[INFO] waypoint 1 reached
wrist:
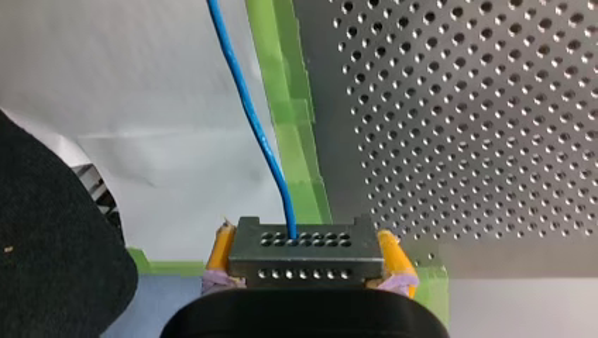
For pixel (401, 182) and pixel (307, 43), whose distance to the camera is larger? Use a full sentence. Of pixel (401, 182) and pixel (307, 43), the more remote from the camera is pixel (401, 182).
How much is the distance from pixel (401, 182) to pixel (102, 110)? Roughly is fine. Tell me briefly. The estimated distance from pixel (102, 110) to pixel (401, 182) is 337 mm.
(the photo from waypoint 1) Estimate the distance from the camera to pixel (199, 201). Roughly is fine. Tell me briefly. The picture puts pixel (199, 201) at a depth of 512 mm.
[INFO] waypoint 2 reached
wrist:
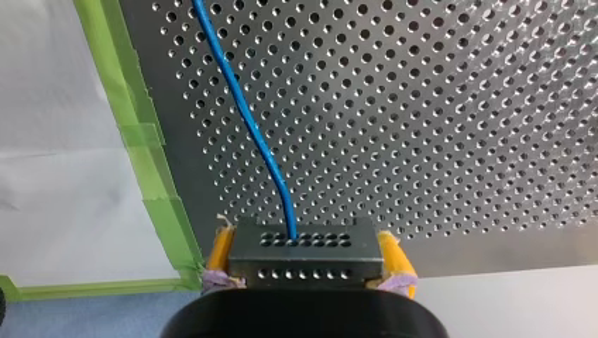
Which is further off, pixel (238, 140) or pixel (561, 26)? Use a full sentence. Measured from the camera, the farther of pixel (238, 140) and pixel (561, 26) is pixel (238, 140).
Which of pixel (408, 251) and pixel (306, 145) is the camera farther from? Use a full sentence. Of the pair pixel (408, 251) and pixel (306, 145), the one farther out is pixel (408, 251).
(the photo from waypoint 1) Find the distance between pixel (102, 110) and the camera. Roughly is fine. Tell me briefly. The picture puts pixel (102, 110) at a depth of 478 mm.
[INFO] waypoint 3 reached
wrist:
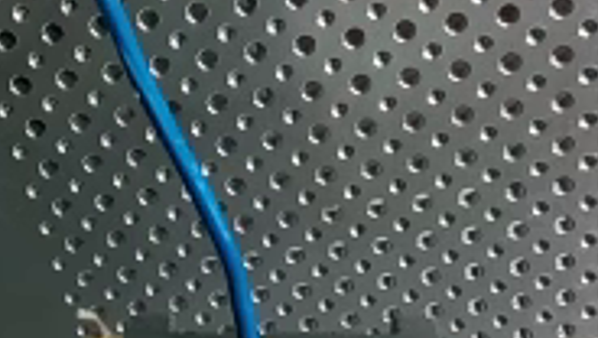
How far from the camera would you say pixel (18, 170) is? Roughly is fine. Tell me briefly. The scene depth at pixel (18, 170) is 431 mm.
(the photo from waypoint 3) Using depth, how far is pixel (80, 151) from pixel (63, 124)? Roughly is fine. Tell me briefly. From pixel (80, 151) to pixel (63, 124) it is 14 mm.
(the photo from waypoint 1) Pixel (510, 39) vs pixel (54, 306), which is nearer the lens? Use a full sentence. Out of pixel (510, 39) and pixel (54, 306), closest to the camera is pixel (510, 39).
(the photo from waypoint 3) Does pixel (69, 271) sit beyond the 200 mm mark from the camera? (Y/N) Y
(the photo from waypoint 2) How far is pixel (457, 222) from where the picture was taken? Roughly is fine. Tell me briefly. The camera is separated from pixel (457, 222) by 472 mm.
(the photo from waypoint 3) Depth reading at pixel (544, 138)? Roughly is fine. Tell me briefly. Pixel (544, 138) appears at a camera distance of 415 mm.
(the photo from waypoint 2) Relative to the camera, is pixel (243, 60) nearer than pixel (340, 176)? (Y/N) Y
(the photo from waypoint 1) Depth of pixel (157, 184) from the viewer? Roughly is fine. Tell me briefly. From the lens, pixel (157, 184) is about 520 mm away.
